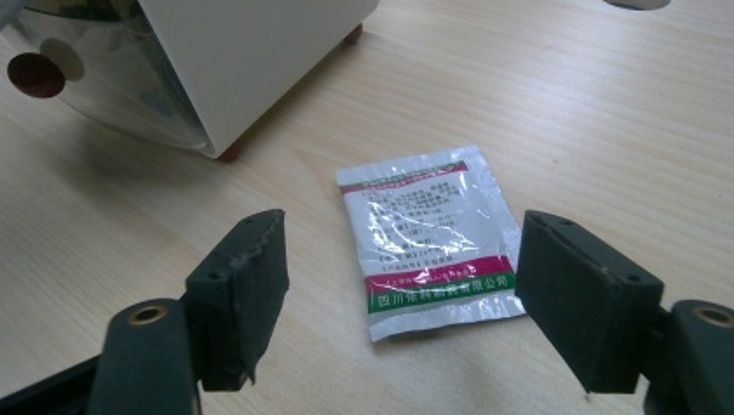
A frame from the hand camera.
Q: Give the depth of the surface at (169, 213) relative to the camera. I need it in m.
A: 0.175 m
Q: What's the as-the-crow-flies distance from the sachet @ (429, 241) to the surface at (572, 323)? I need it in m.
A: 0.075 m
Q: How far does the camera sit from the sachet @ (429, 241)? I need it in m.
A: 0.150 m
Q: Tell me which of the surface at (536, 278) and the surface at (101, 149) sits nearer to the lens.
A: the surface at (536, 278)
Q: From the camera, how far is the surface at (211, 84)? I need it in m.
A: 0.150 m
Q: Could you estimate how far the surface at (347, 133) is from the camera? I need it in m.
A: 0.200 m
